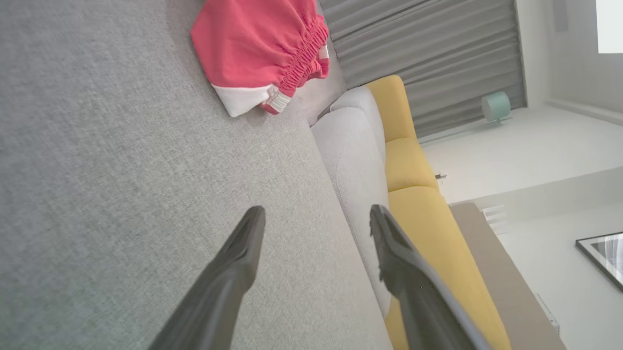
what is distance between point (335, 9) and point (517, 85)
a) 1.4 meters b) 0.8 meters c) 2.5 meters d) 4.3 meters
c
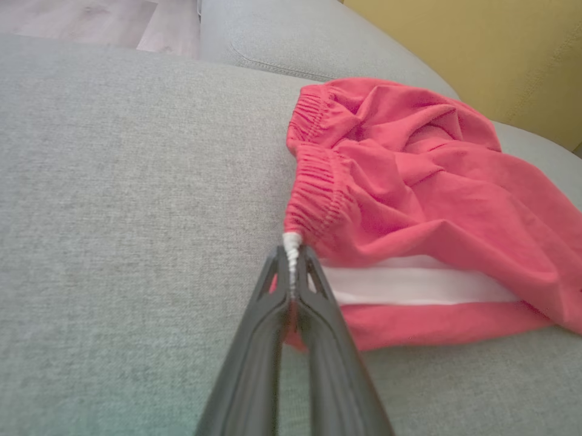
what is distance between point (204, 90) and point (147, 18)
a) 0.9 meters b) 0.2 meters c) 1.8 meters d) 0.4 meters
c
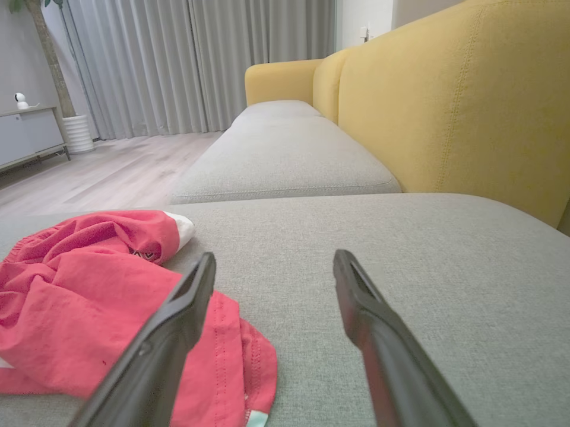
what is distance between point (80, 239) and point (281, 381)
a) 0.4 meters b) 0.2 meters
b
